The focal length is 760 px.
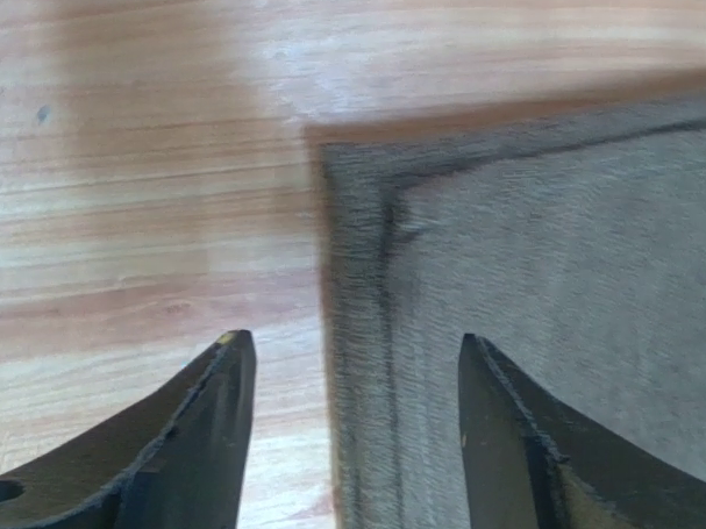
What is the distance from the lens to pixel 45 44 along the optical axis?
13.9 cm

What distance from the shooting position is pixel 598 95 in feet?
0.594

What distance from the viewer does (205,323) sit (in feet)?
0.565

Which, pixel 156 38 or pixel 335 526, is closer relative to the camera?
pixel 156 38

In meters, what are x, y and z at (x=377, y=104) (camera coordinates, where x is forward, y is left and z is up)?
(0.164, -0.005, 0.035)

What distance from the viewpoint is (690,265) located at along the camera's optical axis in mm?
211

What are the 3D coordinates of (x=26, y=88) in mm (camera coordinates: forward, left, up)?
(140, 61, 33)

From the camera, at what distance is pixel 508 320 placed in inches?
7.81

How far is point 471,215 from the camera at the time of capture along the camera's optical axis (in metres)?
0.180

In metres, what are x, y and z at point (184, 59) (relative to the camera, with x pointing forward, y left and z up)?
(0.147, 0.033, 0.040)

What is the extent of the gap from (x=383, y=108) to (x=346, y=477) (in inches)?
3.88

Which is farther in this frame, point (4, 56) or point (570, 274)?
point (570, 274)

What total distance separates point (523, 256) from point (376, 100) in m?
0.058

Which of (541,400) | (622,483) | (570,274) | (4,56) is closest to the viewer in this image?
(622,483)

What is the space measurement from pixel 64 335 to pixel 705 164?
16.4 cm

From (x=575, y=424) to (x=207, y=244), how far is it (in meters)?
0.093

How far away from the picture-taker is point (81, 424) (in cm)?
17.2

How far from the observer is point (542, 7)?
16.7cm

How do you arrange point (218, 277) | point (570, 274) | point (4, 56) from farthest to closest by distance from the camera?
point (570, 274), point (218, 277), point (4, 56)

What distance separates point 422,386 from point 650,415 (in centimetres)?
8.1

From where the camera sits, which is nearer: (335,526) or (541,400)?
(541,400)

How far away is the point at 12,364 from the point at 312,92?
0.086 meters

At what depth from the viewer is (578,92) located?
0.587 feet
